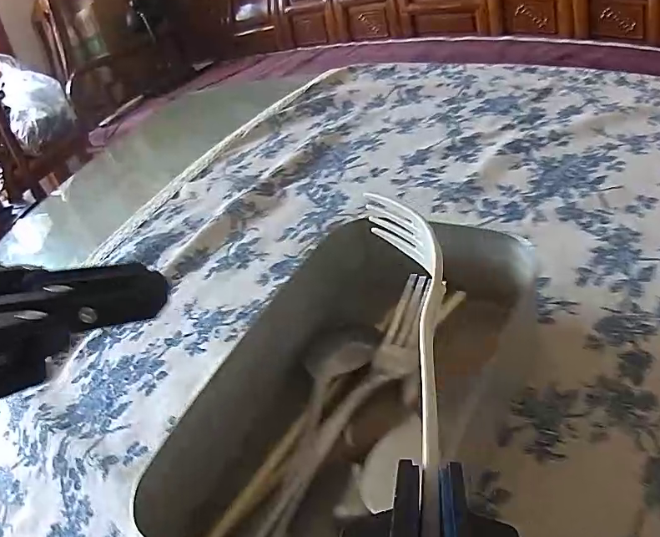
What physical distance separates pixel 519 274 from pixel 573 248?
0.278ft

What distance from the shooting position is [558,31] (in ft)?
3.563

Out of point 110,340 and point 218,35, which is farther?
point 218,35

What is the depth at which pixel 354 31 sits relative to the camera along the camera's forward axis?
4.747 feet

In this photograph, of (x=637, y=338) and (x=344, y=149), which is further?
(x=344, y=149)

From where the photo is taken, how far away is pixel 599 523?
17.1 centimetres

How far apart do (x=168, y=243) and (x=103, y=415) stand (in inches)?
7.66

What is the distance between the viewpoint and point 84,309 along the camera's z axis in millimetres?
157

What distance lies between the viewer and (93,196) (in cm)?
69.0

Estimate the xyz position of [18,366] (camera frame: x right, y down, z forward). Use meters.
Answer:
(-0.080, 0.020, 0.111)

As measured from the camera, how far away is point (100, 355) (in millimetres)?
375

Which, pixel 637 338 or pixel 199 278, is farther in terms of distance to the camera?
pixel 199 278

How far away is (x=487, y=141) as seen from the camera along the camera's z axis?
0.453 m

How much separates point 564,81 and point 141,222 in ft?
1.665

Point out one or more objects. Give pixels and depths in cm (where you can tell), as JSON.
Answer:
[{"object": "white plastic fork", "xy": [428, 357]}, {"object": "metal tray", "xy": [182, 458], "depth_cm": 21.5}]

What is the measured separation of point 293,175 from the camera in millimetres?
502

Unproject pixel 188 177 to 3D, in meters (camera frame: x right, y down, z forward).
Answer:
(-0.169, -0.110, 0.590)

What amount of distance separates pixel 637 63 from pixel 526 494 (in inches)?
38.32
